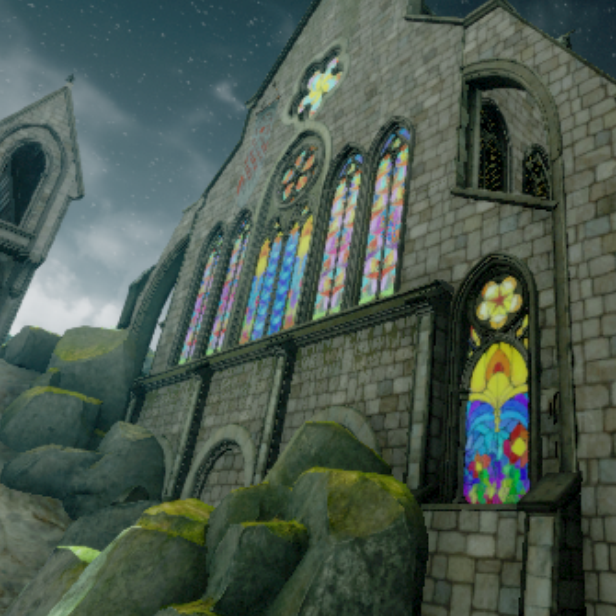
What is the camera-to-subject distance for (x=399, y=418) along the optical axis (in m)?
13.4

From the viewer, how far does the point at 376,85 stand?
20.5 metres

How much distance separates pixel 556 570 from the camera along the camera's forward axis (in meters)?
8.63

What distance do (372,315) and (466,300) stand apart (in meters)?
2.75

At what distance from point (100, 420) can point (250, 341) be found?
8.28m

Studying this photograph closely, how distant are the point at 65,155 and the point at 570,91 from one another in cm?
2713

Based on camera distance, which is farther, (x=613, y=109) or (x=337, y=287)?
(x=337, y=287)

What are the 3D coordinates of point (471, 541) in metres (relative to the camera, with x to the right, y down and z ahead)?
(2.95, 4.10, 10.46)

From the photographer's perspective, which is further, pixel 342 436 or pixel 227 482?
pixel 227 482

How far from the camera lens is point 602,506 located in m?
9.18

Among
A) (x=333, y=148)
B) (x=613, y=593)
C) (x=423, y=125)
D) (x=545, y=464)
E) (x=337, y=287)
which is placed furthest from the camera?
(x=337, y=287)

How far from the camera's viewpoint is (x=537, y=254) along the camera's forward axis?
12.0 meters

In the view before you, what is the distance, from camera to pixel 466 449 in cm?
1220

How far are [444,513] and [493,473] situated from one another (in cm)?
129

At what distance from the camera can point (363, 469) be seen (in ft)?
41.8

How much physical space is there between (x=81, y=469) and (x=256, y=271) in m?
8.56

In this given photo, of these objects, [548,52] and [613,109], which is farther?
[548,52]

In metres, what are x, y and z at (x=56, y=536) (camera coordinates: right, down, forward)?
(-6.63, 6.10, 18.08)

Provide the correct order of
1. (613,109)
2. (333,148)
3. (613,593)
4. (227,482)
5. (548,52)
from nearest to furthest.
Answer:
(613,593) → (613,109) → (548,52) → (227,482) → (333,148)

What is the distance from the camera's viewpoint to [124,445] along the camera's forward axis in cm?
2118

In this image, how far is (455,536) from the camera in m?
10.8

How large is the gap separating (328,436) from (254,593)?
3699 mm

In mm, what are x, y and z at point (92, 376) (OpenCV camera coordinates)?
(-8069, 2489, 24916)
